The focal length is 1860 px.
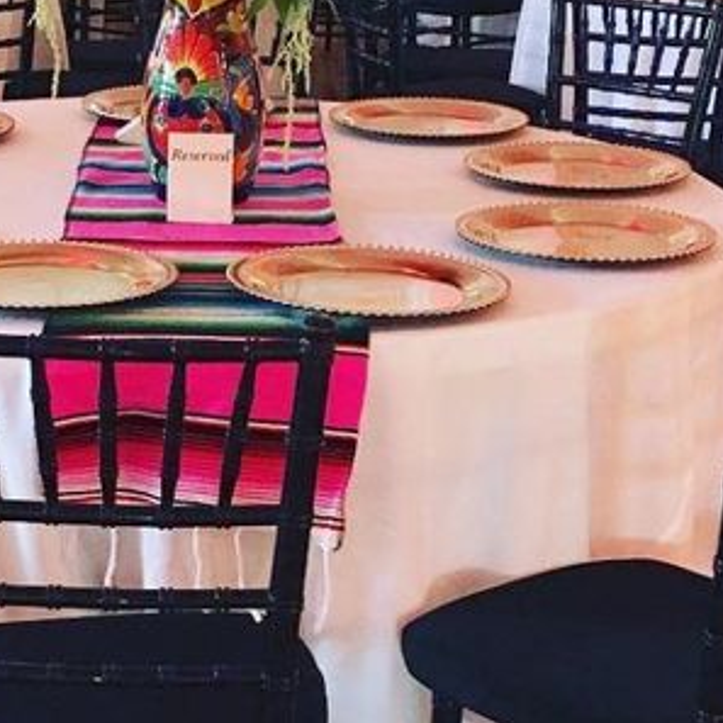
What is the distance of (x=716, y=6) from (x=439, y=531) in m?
1.92

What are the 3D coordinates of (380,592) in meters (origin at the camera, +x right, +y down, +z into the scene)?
(0.02, 0.26, 2.09)

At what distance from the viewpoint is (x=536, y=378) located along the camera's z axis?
2077mm

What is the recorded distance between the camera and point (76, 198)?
8.09 feet

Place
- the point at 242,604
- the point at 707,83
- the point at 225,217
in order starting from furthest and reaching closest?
1. the point at 707,83
2. the point at 225,217
3. the point at 242,604

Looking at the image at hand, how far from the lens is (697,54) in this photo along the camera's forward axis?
468cm

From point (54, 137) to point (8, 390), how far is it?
100 centimetres

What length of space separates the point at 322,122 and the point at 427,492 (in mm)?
1123

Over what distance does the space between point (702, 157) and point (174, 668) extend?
8.21 ft

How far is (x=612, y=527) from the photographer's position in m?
2.27

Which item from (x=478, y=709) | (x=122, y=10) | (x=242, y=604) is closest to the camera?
(x=242, y=604)

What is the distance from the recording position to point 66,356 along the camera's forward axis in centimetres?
157

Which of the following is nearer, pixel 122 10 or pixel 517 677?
pixel 517 677

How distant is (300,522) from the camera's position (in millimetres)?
1635

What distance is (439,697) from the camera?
205cm

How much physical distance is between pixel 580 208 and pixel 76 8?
3.17 meters

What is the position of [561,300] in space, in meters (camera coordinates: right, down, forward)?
(0.22, -0.07, 2.15)

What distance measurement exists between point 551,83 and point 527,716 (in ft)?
7.43

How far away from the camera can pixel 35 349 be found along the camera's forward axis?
61.4 inches

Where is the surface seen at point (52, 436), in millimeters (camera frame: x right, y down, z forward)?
(-293, 71, 1747)

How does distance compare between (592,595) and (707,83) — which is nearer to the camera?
(592,595)

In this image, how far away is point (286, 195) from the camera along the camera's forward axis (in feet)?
8.34

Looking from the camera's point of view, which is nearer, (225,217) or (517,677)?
(517,677)
